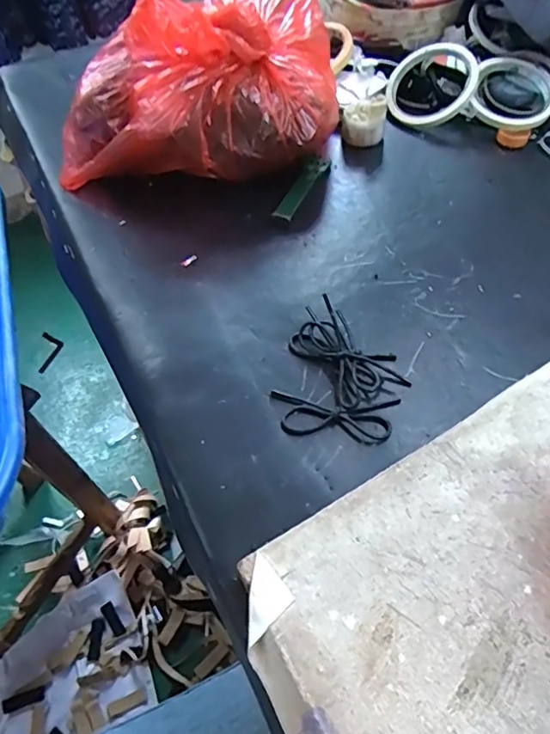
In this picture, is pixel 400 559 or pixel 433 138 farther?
pixel 433 138

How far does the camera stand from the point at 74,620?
2.985 feet

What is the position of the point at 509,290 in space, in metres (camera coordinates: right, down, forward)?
(0.184, -0.060, 0.418)

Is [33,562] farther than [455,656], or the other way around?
[33,562]

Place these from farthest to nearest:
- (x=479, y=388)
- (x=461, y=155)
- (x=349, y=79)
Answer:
(x=349, y=79) > (x=461, y=155) > (x=479, y=388)

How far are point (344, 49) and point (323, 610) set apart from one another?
22.58 inches

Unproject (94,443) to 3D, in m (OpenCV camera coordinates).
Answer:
(-0.388, 0.164, 1.147)

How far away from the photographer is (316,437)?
347 mm

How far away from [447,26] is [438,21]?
12 mm

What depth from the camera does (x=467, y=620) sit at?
259mm

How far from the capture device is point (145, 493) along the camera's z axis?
3.373 ft

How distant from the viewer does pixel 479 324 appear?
398 millimetres

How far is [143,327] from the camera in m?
0.407

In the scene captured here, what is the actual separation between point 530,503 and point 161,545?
2.761 feet

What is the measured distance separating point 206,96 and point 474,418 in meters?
0.327

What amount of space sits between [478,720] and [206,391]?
235 millimetres

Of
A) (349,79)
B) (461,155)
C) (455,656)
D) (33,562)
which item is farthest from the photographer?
(33,562)

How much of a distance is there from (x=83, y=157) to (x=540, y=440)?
0.442m

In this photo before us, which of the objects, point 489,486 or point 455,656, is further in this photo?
point 489,486

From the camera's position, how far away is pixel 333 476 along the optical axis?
0.332m

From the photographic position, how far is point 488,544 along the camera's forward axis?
279mm

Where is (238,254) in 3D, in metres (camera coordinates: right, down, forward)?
(-0.031, -0.095, 0.452)

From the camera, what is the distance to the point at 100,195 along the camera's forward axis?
0.486 m
